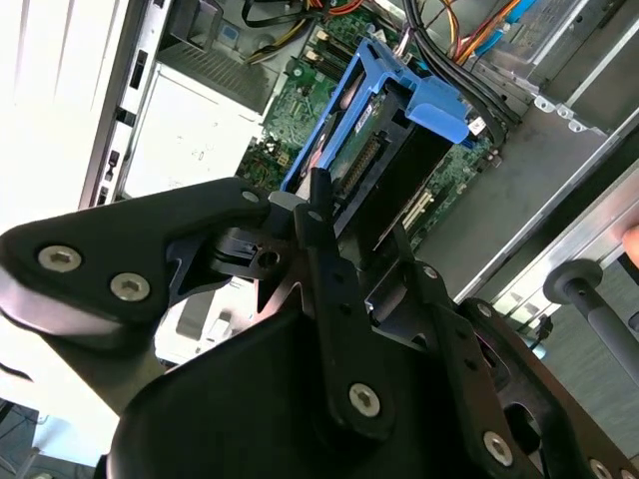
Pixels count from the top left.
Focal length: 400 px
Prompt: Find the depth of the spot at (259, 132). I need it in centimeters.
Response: 44.3 centimeters

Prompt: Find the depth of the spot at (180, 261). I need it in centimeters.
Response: 9.3 centimeters

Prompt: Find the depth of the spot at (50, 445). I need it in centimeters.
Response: 209.6 centimeters

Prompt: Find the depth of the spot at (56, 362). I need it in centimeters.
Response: 6.3 centimeters

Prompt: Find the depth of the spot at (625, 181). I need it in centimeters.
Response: 49.0 centimeters

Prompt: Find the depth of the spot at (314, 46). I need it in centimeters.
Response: 38.3 centimeters

